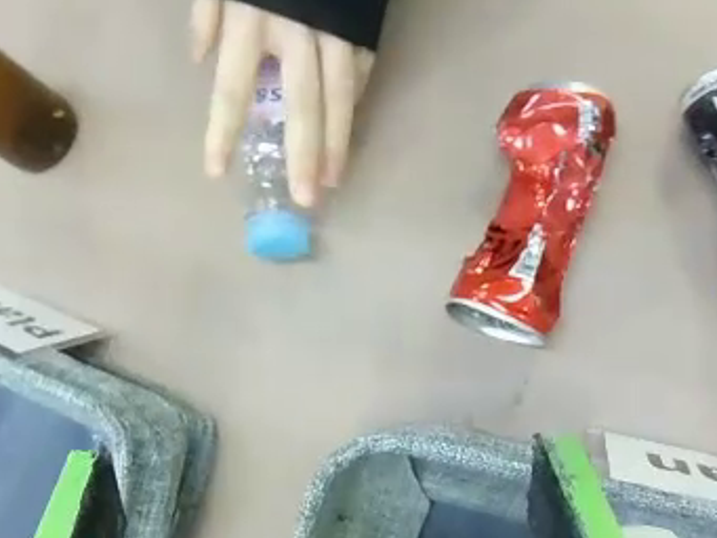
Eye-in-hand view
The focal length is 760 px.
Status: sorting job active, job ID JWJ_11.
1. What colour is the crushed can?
The crushed can is red.
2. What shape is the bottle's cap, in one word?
Round
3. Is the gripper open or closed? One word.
Open
4. I'd like the distance from the camera to the surface at (72, 366).
Around 13.9 inches.
5. Between the plastic bottle at pixel (268, 185) and the surface at (322, 1), what's closest to the camera?
The surface at (322, 1).
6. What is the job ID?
The job ID is JWJ_11.
7. The surface at (181, 129) from the plastic bottle at pixel (268, 185), distance?
Around 2.9 inches.
